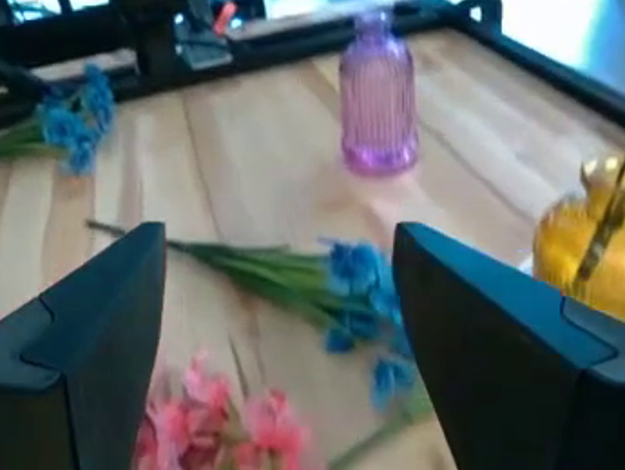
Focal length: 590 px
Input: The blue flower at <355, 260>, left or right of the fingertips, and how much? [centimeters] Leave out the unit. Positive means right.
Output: 5.8
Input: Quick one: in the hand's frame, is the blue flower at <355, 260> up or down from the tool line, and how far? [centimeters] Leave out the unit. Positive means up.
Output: -12.5
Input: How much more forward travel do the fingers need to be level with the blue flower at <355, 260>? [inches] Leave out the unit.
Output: 8.1
